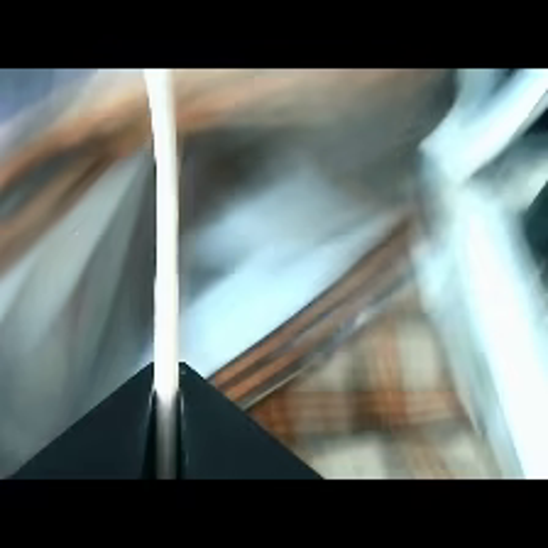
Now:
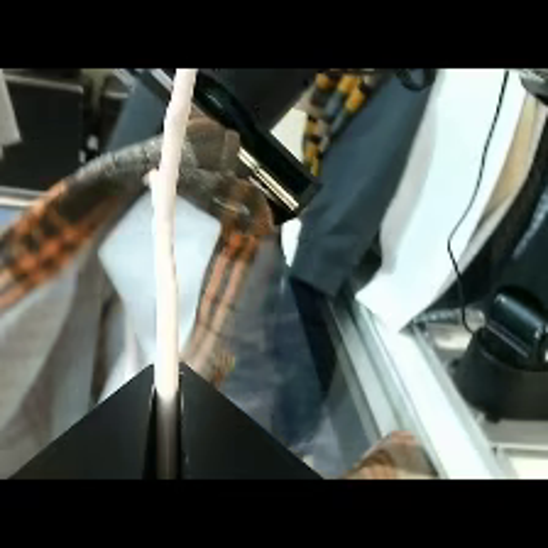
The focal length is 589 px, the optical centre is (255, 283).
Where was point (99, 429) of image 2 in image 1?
on the gripper
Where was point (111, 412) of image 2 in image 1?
on the gripper
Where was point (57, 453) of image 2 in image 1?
on the gripper
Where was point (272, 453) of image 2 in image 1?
on the gripper
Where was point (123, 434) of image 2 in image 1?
on the gripper
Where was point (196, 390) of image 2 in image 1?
on the gripper
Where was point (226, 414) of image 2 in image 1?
on the gripper
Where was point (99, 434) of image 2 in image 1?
on the gripper
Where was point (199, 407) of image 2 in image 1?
on the gripper
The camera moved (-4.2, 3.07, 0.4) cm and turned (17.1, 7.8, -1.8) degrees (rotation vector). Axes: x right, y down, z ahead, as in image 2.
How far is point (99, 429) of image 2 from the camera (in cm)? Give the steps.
In image 1: it moves with the camera, so can't triangulate
Estimated depth ≈ 11.7 cm
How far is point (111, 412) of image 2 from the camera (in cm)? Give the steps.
In image 1: it moves with the camera, so can't triangulate
Estimated depth ≈ 12.4 cm
